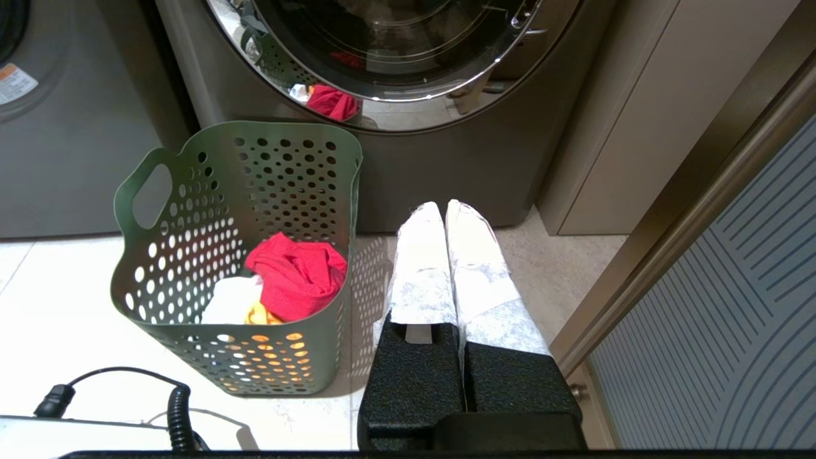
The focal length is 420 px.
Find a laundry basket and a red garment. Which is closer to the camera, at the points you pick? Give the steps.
Laundry basket: pixel (264, 176), depth ~ 76.2 cm
Red garment: pixel (329, 102), depth ~ 66.8 cm
Comparison: 66.8 < 76.2
Answer: red garment
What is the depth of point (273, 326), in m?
0.459
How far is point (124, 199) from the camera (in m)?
0.499
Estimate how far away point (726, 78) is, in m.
0.695
